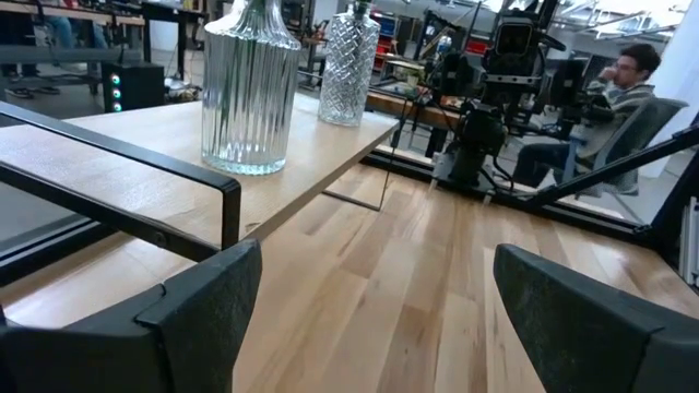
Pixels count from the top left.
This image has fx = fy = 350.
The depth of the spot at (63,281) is 326 millimetres.
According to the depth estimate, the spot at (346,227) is 509 millimetres from the camera.
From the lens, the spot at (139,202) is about 183 millimetres away.
